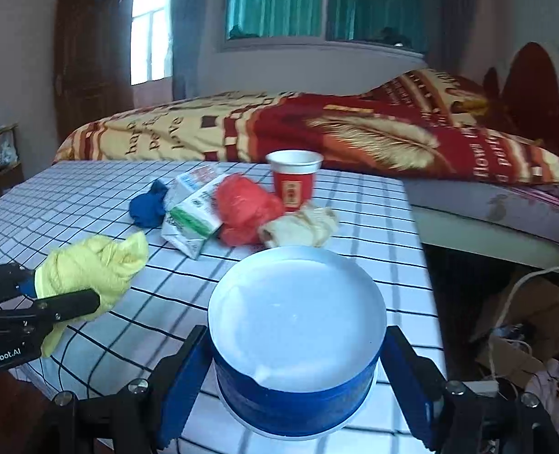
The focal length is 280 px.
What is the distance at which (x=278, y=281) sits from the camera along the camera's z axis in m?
0.11

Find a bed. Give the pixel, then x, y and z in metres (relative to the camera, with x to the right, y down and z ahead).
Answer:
(338,133), at (0.127, -0.209, 0.588)

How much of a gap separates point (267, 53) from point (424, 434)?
226.5cm

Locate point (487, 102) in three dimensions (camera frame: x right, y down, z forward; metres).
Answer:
(1.001, -0.652, 0.999)

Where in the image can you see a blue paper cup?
(297, 339)

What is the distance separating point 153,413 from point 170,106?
4.381ft

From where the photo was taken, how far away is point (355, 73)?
173.0 centimetres

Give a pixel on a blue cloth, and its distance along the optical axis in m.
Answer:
[148, 211], 0.347 m

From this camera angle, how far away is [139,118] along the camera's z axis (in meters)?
0.75

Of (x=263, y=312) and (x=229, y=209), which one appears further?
(x=229, y=209)

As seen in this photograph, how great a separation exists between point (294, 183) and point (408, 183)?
350mm

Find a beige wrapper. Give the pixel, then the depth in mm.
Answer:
(301, 227), 294 mm

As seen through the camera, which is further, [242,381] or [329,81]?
[329,81]

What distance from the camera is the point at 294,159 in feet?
1.30

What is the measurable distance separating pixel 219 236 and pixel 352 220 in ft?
0.59

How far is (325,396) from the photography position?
7.9cm

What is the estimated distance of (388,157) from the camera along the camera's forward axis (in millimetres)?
555

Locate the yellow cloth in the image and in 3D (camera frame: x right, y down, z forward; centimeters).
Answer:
(96, 266), at (-13.3, 2.5, 17.1)

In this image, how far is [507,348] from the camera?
0.51 metres

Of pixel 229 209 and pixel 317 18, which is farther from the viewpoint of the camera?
pixel 317 18

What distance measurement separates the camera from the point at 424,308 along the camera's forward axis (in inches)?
8.92

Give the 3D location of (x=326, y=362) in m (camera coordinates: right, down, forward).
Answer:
(0.015, 0.044, 0.083)

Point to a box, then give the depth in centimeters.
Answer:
[516,352], 48.6 centimeters
